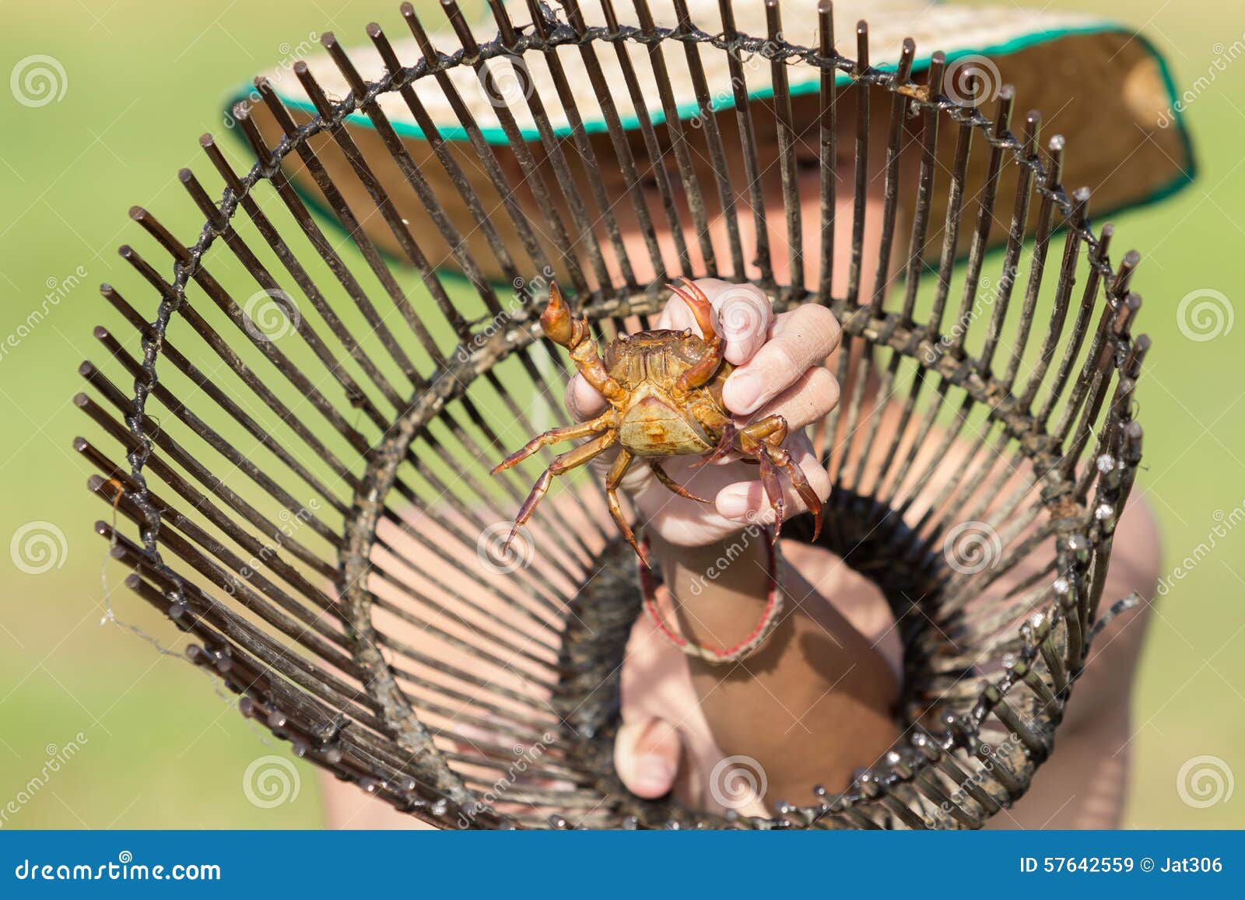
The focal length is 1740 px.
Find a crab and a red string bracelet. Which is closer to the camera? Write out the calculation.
Crab: at (659, 411), depth: about 51.5 cm
Red string bracelet: at (716, 651), depth: about 57.9 cm
Comparison: 51.5 < 57.9
Answer: crab
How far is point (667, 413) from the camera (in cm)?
51.4
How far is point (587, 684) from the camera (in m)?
0.67
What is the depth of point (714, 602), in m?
0.57
